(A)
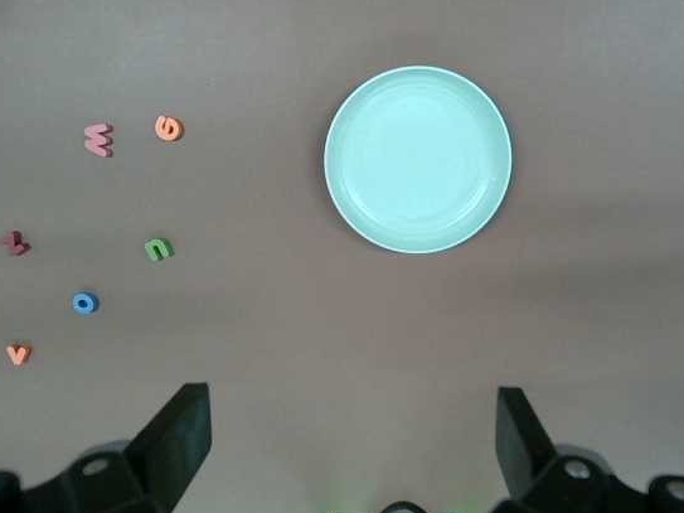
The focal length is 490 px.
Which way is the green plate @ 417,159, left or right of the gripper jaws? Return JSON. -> {"answer": "right"}
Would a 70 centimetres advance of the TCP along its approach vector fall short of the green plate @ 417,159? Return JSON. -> {"answer": false}
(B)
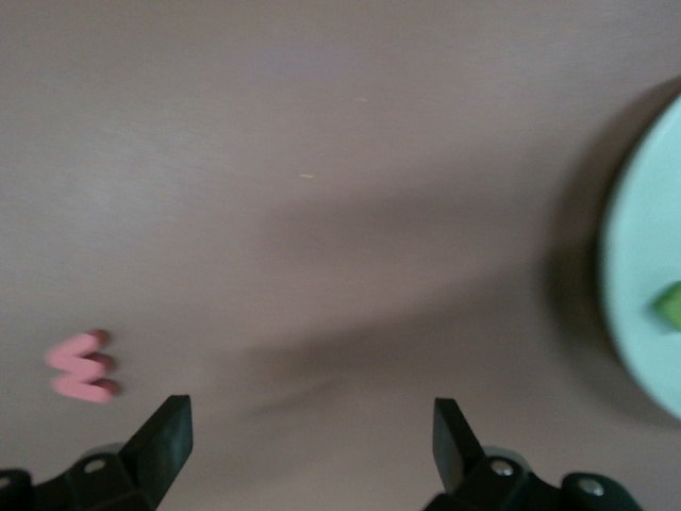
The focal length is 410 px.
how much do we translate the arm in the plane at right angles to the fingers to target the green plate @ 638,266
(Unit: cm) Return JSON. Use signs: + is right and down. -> {"right_cm": 16.1, "down_cm": -5.0}
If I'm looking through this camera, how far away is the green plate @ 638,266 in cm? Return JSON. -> {"answer_cm": 20.7}
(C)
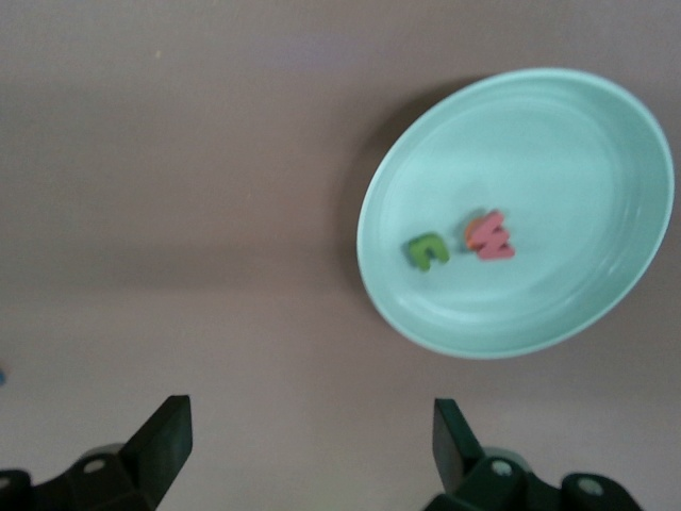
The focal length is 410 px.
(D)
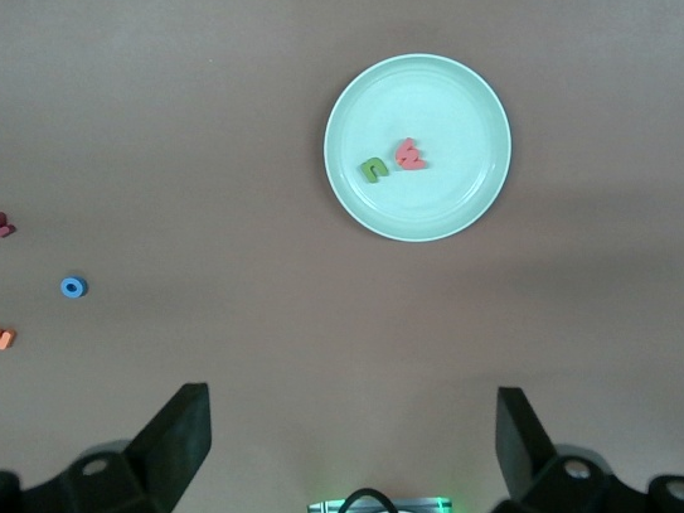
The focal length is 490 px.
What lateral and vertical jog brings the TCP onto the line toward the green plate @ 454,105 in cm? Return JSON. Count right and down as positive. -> {"right_cm": 8.3, "down_cm": -14.0}
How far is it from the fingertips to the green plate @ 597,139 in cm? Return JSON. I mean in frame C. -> {"answer_cm": 22.9}
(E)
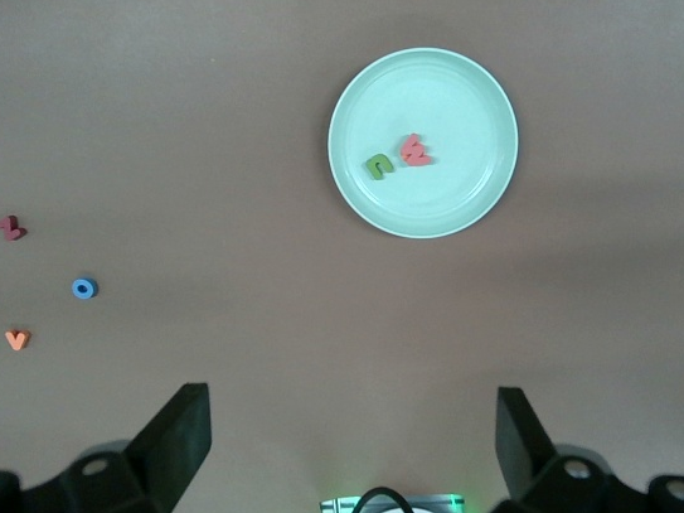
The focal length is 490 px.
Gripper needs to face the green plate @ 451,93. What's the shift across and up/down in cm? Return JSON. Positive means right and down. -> {"right_cm": 7.9, "down_cm": -15.1}
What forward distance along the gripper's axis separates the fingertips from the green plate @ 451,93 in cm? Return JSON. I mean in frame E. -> {"answer_cm": 36.8}
